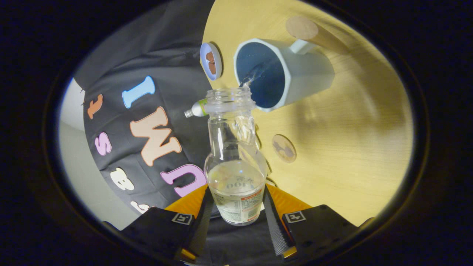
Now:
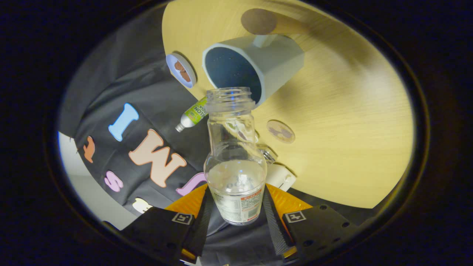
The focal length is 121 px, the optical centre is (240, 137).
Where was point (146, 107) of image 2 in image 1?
[165, 85]
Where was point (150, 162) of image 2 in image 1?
[147, 138]
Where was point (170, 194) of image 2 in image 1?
[153, 175]
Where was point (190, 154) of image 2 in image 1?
[189, 143]
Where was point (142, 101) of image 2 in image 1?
[163, 79]
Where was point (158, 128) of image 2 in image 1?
[168, 108]
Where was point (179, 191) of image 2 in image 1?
[162, 175]
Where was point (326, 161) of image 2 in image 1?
[316, 189]
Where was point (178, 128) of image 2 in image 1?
[186, 114]
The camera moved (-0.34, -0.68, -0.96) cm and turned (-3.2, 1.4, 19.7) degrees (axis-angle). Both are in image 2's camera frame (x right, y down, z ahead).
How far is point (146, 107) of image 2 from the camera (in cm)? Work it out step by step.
In image 1: (165, 85)
Lens distortion: too large to triangulate
Depth by eye: about 59.5 cm
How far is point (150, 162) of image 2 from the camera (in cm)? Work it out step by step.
In image 1: (147, 138)
Lens distortion: too large to triangulate
Depth by eye: about 62.2 cm
